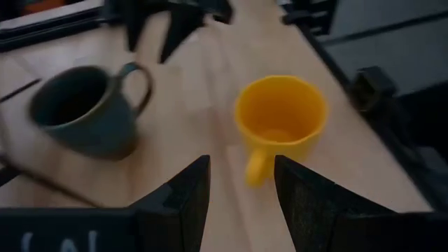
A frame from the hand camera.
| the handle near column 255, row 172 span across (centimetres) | 1.7 |
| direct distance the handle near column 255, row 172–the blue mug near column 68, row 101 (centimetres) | 25.8 |
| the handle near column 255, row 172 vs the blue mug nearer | handle |
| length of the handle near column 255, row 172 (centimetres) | 3.4 |
